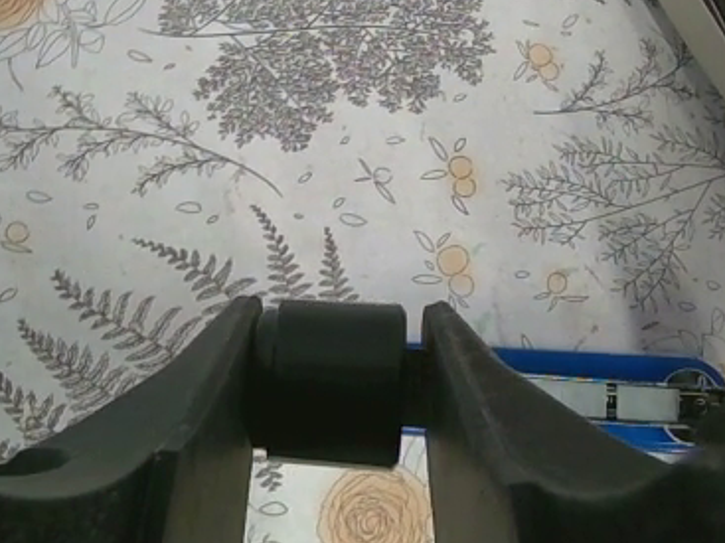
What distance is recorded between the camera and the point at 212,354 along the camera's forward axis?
0.115 m

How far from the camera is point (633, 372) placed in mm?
291

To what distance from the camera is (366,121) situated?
0.958 feet

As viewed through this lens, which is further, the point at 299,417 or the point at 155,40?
the point at 155,40

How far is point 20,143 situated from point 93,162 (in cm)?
2.6

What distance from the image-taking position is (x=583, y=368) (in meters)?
0.289

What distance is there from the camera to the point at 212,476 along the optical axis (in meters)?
0.099

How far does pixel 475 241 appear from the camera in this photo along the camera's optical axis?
0.969 ft

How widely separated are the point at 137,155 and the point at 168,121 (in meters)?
0.017

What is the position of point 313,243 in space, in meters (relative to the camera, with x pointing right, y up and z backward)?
(-0.018, 0.010, -0.282)

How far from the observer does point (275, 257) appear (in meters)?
0.279

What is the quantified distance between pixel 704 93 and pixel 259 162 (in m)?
0.193

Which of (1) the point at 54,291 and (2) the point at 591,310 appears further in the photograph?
(2) the point at 591,310

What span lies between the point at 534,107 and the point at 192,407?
246 mm

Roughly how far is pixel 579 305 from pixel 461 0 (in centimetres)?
13.1

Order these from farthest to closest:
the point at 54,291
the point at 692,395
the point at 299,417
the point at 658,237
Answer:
the point at 658,237 > the point at 692,395 > the point at 54,291 > the point at 299,417

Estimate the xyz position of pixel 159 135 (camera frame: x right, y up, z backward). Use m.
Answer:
(-0.074, 0.049, -0.275)

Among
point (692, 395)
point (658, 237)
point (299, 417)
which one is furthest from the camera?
point (658, 237)

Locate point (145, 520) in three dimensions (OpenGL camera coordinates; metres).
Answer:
(-0.019, -0.022, -0.068)

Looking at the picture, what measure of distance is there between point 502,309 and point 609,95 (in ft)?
0.336

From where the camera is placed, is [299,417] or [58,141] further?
[58,141]

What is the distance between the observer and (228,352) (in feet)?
0.382

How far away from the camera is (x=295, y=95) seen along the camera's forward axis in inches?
11.31
